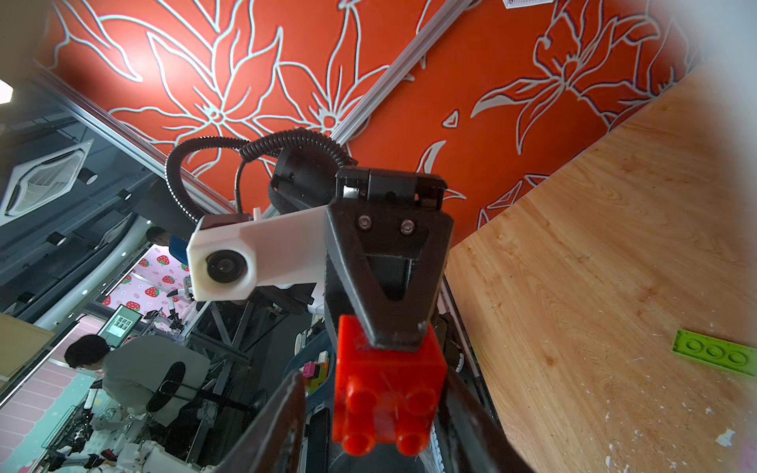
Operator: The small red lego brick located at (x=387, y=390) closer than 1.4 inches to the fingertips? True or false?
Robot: True
